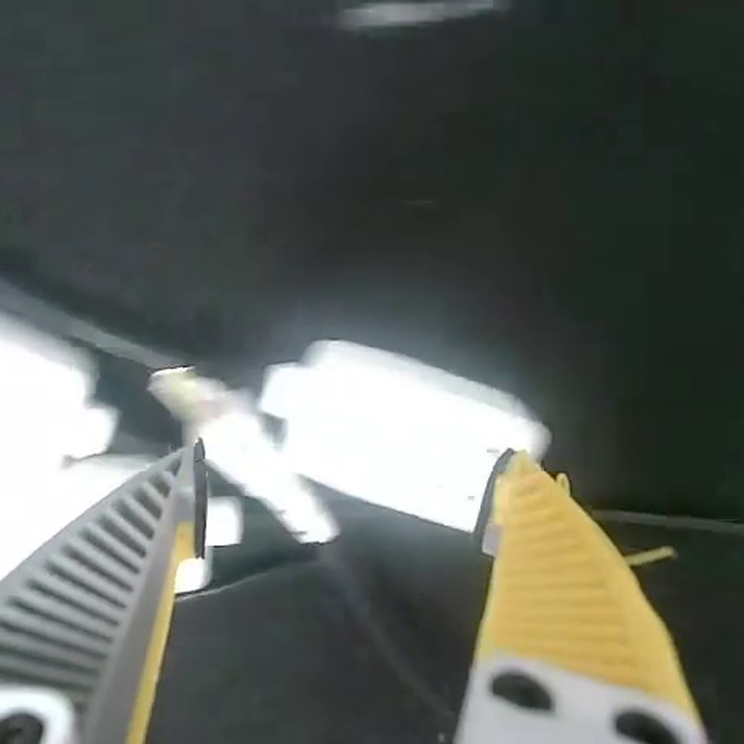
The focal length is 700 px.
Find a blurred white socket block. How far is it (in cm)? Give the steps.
Position in the image: (396, 436)
Endpoints: (373, 502), (423, 364)
Apparent span = sqrt((423 - 373)**2 + (502 - 364)**2) = 147 px
Real span ~ 3.4 cm
Depth = focal length * real span / apparent span = 700 * 3.4 / 147 = 16.2 cm
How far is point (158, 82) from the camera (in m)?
0.126
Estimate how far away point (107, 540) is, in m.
0.102
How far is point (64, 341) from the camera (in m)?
0.144
